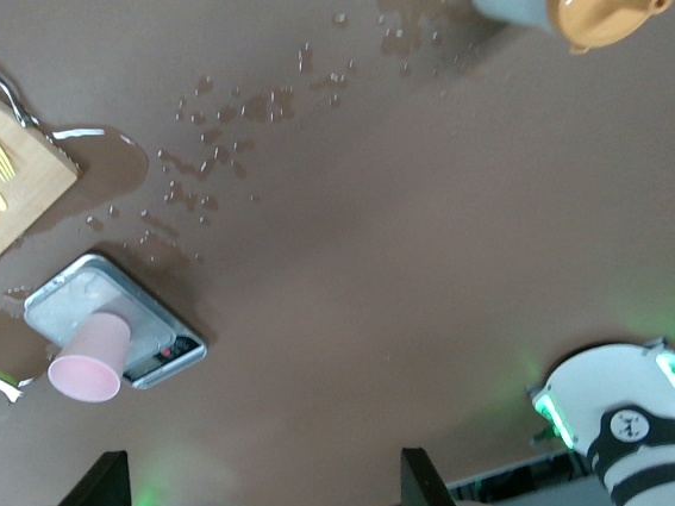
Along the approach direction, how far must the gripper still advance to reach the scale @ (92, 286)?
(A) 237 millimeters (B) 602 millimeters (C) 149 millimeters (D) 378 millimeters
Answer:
D
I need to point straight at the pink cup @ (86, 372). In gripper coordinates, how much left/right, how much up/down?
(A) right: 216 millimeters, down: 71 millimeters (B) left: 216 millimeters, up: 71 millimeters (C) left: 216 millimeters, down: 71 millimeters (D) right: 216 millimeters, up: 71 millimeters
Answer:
C
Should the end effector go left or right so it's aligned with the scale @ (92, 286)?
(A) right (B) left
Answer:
B
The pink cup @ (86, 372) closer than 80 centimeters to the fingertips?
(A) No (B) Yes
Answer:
B
